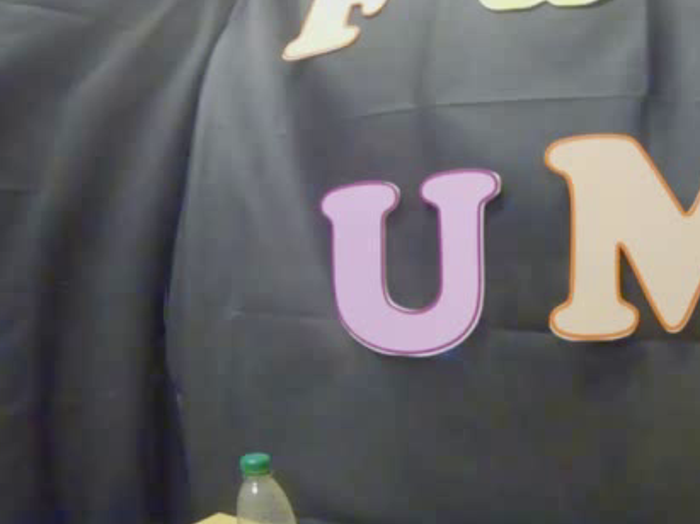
camera depth of pixel 203,461:
960mm
camera depth of pixel 128,514:
883mm
range pixel 84,353 to pixel 547,336:
770mm
camera-to-pixel 91,284 distance:
926mm
Distance (pixel 91,284, pixel 128,514):
461mm
lens-to-pixel 547,336 distance:
653mm
pixel 344,271 depth (from camera):
823mm
